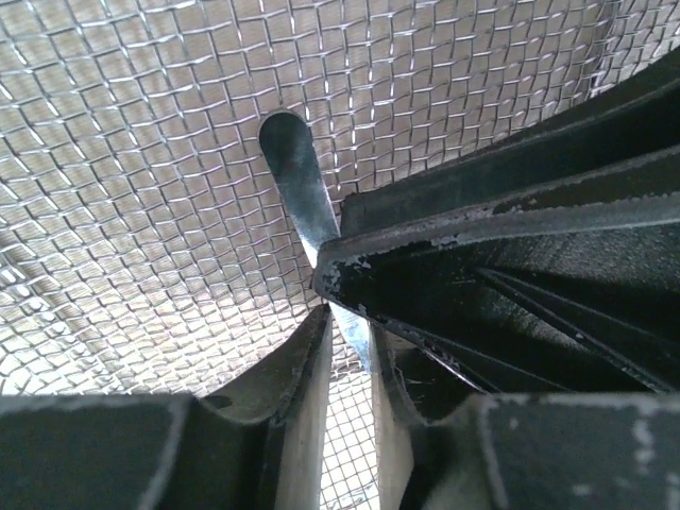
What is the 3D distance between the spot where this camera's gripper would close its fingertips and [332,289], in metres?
0.050

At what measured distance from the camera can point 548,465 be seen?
3.0cm

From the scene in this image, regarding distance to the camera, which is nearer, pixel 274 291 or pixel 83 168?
pixel 83 168

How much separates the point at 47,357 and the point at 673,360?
149 millimetres

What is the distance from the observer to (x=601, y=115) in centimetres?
8.4

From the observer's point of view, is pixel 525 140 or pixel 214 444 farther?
pixel 525 140

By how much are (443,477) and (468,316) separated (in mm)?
57

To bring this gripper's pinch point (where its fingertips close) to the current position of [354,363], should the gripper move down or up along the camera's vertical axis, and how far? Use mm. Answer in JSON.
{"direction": "down", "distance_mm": 26}

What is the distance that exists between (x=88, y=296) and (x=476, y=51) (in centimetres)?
11.4

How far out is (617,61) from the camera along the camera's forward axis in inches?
4.97

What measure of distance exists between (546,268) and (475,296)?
0.049ft

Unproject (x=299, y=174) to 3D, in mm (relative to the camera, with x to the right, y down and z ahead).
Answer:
(-9, -19, 106)

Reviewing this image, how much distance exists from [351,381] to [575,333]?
12.6 centimetres

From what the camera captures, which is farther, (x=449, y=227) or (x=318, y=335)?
(x=318, y=335)

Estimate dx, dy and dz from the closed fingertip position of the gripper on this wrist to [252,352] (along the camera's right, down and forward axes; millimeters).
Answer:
(-33, 15, 9)

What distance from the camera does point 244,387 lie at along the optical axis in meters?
0.080

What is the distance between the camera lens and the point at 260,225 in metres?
0.118

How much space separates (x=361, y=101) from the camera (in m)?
0.104

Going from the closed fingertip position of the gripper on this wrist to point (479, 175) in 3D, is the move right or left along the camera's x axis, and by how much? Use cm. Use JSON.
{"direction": "right", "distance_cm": 2.6}

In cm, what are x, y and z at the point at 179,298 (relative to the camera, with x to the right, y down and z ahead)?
(-4.5, 1.2, 12.9)

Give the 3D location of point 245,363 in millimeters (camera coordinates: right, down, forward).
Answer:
(-33, 38, 161)

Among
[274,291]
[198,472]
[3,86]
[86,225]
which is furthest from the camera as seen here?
[274,291]

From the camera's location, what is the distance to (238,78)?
9.3cm

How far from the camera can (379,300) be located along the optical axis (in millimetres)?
100

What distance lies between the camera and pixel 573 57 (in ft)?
0.391

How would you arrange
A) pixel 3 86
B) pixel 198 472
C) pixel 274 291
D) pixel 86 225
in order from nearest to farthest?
pixel 198 472, pixel 3 86, pixel 86 225, pixel 274 291

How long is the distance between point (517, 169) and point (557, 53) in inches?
1.94
